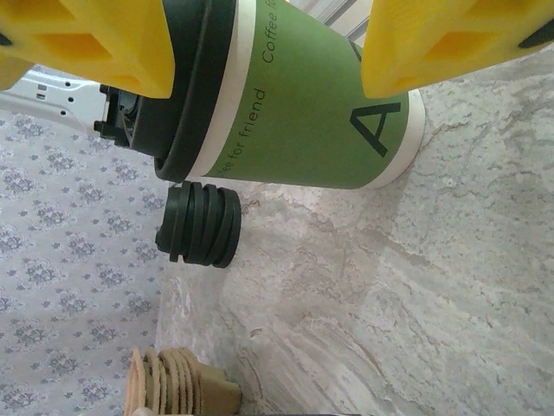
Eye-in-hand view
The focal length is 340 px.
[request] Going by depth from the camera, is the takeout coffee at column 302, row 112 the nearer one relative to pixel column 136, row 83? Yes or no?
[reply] no
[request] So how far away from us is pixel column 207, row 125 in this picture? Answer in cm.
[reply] 11.6
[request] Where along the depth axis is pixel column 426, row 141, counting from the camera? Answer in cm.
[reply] 15.9
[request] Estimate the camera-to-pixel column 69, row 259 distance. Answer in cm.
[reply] 69.0
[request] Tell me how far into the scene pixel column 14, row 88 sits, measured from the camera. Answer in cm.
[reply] 37.1
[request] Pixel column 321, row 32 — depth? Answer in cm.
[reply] 12.9
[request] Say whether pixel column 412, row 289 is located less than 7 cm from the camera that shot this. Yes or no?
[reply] no
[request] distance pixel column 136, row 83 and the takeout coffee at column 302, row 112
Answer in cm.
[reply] 6.2
